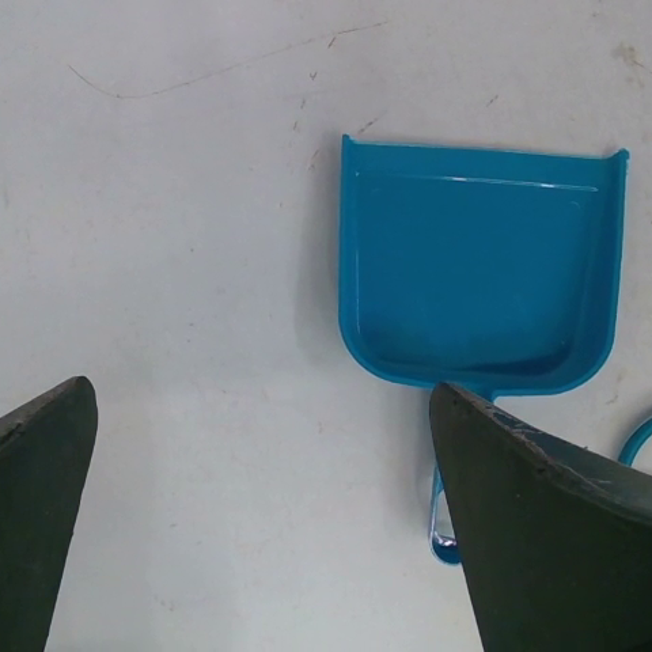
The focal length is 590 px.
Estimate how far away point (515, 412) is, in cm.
26.4
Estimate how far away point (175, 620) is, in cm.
27.9
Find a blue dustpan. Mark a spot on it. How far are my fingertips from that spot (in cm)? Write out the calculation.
Where the fingertips would meet: at (258, 398), depth ~ 14.9 cm
Blue dustpan: at (484, 230), depth ~ 27.1 cm
Forward = object depth - fingertip depth = 27.1 - 14.9 = 12.2 cm
Right of the fingertips ~ 10.4 cm
Down from the fingertips ~ -6.3 cm
Distance = sqrt(forward**2 + right**2 + down**2) = sqrt(12.2**2 + 10.4**2 + (-6.3)**2) = 17.2 cm
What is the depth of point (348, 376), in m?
0.276
